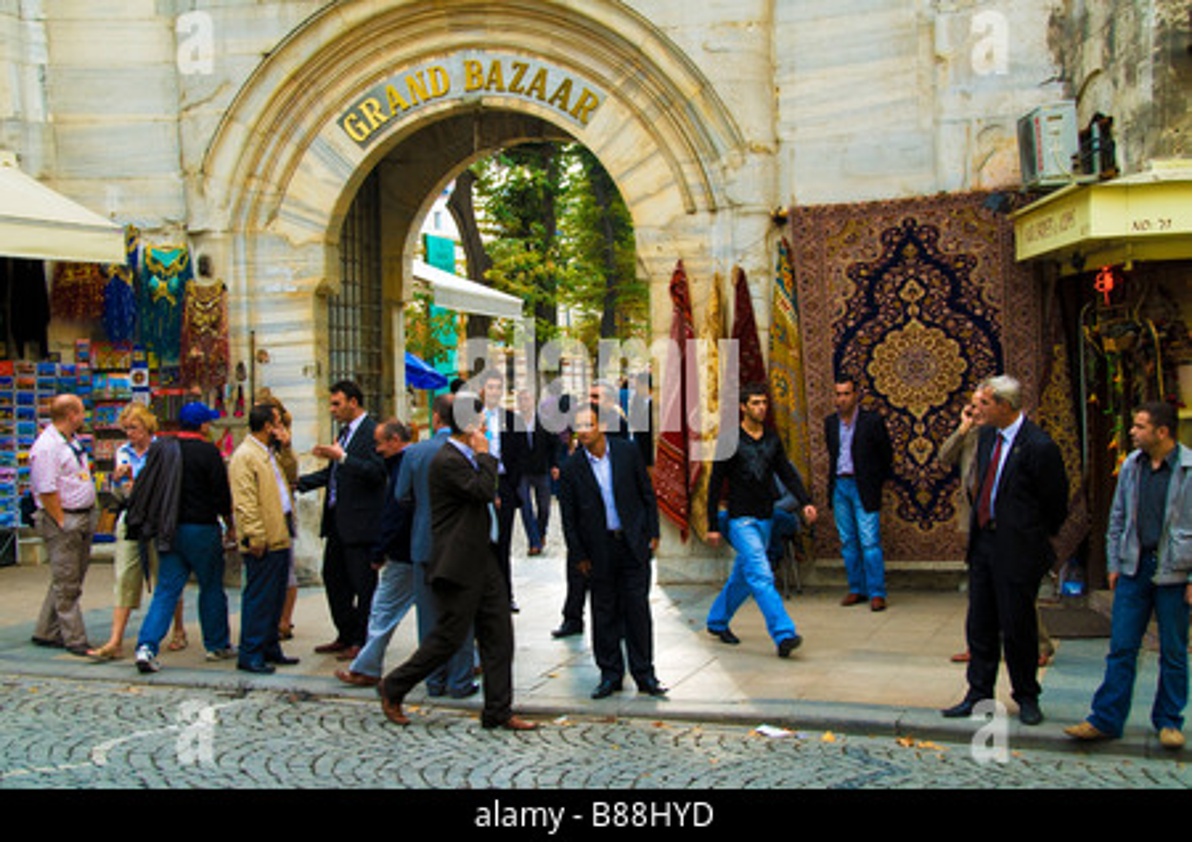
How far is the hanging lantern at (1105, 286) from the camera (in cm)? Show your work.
Endpoints: (1113, 267), (1102, 305)
True span ≈ 26.0 cm
Apparent span = √((1113 − 1102)² + (305 − 267)²) = 40 px
Focal length ≈ 1240 px
Depth = focal length × true span / apparent span = 1240 × 26.0 / 40 = 806.0 cm
